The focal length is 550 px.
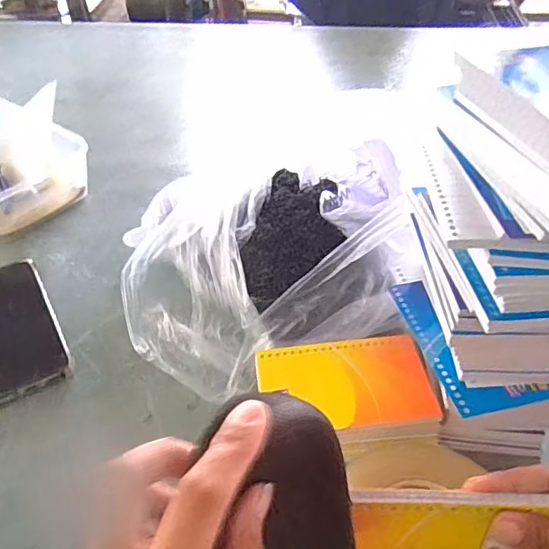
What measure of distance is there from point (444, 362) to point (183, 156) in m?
0.50

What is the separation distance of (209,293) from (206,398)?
11.4cm

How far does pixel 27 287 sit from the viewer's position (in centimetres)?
56.8

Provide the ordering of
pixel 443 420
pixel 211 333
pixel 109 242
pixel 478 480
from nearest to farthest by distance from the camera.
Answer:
pixel 478 480 → pixel 443 420 → pixel 211 333 → pixel 109 242

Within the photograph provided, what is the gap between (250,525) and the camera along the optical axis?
0.740 ft

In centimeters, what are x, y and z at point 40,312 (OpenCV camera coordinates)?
(-23.3, 3.8, 54.5)

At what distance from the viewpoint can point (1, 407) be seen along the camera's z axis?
475 millimetres

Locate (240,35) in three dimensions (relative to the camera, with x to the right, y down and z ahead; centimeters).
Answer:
(-6.9, -48.9, 111.4)

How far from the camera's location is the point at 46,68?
40.44 inches

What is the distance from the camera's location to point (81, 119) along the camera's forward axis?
2.890ft

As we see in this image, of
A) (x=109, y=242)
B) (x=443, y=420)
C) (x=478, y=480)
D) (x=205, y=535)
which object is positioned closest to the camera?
(x=205, y=535)

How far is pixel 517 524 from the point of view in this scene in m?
0.28

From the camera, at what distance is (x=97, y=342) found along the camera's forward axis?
53.0 cm

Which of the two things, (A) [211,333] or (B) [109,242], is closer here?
(A) [211,333]

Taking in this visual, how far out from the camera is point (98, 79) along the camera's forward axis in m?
0.99

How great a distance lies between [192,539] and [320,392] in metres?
0.25

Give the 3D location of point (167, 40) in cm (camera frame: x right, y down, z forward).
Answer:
(-21.8, -47.6, 110.8)

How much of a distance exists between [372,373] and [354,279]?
9.4 cm

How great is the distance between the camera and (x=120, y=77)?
3.264 ft

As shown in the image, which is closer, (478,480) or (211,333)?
(478,480)

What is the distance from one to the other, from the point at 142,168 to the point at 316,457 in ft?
1.90

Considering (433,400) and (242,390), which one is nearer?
(433,400)

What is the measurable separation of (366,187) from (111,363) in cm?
30.1
